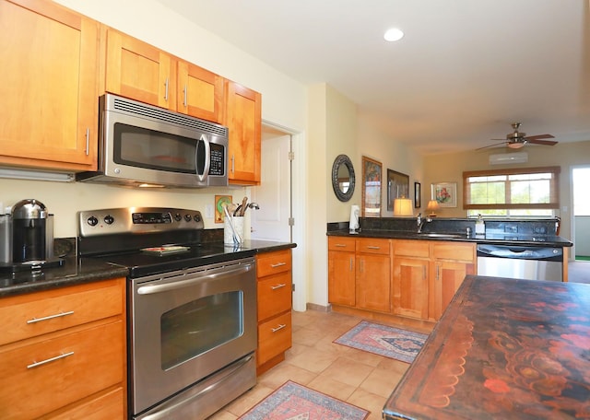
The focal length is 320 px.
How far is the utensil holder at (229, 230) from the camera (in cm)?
234.0
